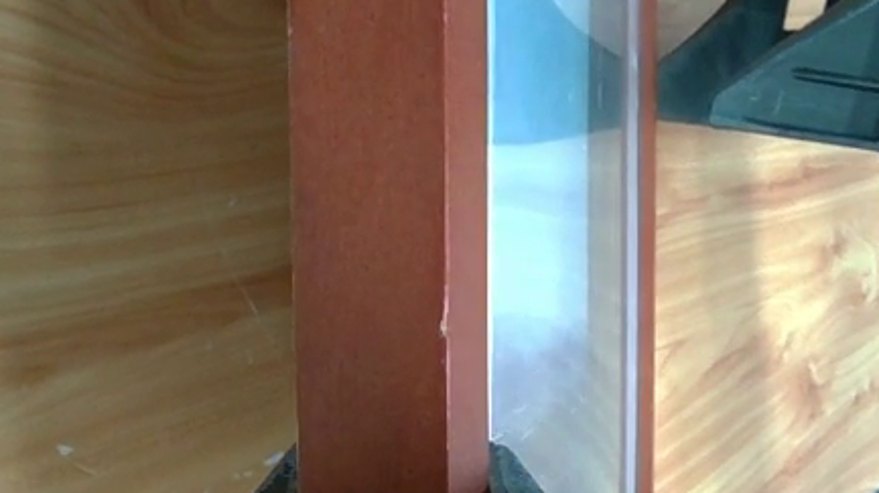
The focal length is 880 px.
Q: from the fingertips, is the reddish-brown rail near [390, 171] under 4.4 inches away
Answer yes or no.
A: Yes.
